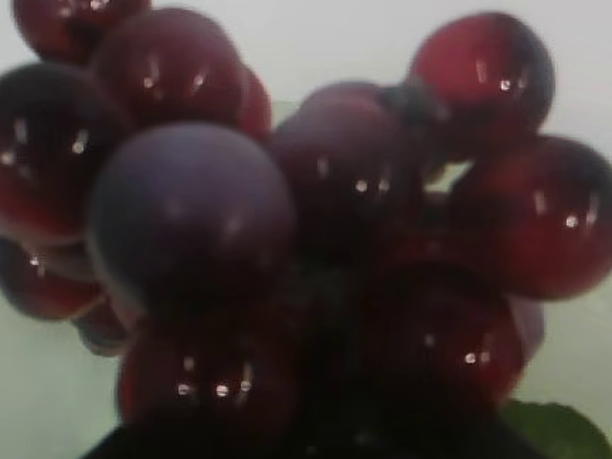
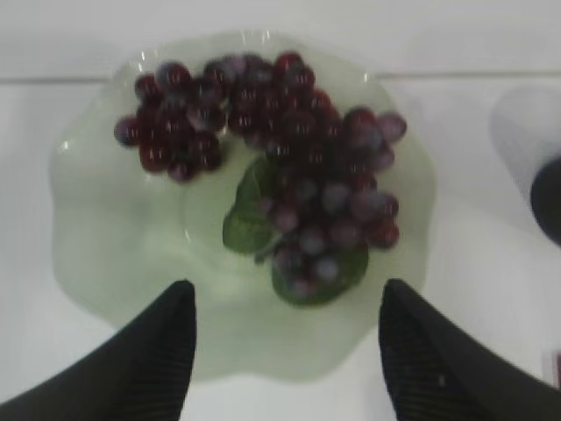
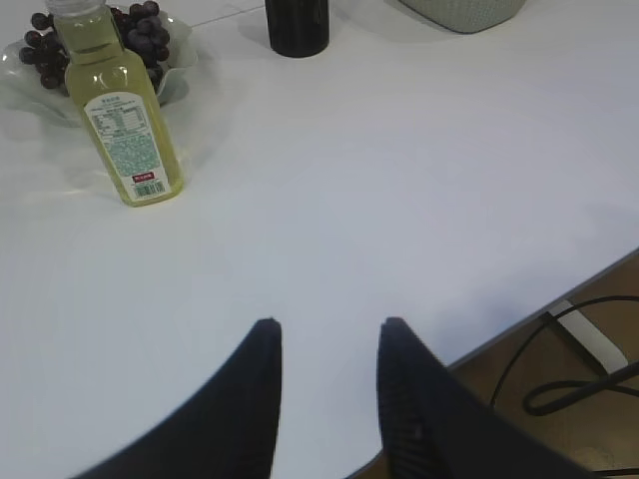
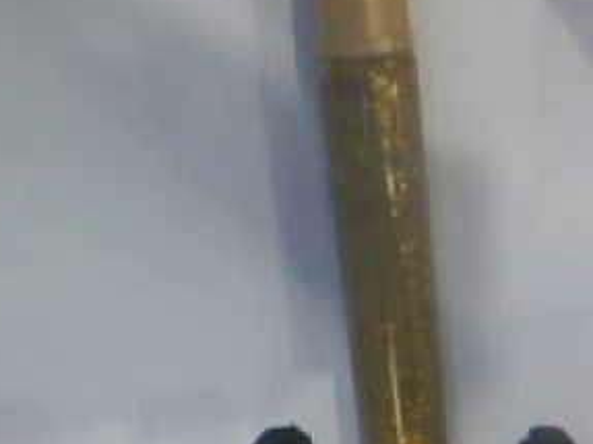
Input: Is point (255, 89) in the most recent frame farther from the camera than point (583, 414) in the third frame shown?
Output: no
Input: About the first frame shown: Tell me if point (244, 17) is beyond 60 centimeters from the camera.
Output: no
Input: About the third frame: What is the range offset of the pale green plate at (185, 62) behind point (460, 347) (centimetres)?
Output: approximately 18.5 centimeters
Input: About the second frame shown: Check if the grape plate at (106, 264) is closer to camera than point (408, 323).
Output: no
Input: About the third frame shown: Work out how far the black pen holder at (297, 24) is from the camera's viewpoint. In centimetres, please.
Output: approximately 60.6 centimeters
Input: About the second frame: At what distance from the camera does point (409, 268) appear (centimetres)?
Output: approximately 30.1 centimeters
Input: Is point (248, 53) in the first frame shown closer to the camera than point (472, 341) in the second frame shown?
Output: no
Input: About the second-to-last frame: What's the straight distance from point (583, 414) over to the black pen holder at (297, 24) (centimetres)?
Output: approximately 101.7 centimeters
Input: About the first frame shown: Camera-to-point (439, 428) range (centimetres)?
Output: approximately 8.4 centimeters
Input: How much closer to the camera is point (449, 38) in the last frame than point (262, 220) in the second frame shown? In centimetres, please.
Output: 12.3 centimeters
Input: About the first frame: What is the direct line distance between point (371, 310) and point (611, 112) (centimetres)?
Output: approximately 26.7 centimeters
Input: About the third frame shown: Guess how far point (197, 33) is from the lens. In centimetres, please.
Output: approximately 68.6 centimeters
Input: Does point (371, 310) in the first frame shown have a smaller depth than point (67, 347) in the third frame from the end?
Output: yes
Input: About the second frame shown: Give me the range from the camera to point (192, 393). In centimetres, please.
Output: approximately 26.8 centimeters
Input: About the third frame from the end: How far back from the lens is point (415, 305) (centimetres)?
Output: approximately 10.1 centimeters
